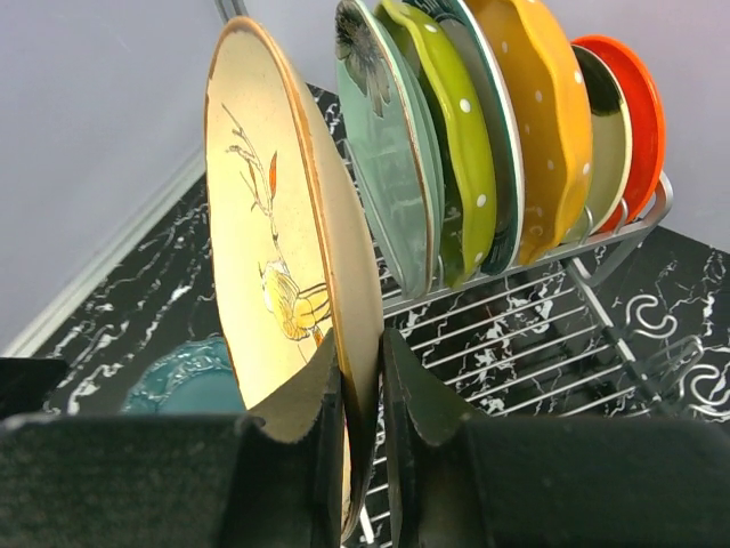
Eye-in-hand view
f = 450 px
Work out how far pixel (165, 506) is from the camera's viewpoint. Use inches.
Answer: Approximately 1.2 inches
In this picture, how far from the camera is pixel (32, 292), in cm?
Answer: Approximately 62.8 centimeters
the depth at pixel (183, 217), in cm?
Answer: Approximately 64.9 centimeters
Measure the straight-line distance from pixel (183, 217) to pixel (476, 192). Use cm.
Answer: Approximately 53.2 centimeters
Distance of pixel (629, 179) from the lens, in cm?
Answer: Approximately 30.5 centimeters
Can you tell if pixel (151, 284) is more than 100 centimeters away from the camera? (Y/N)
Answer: N
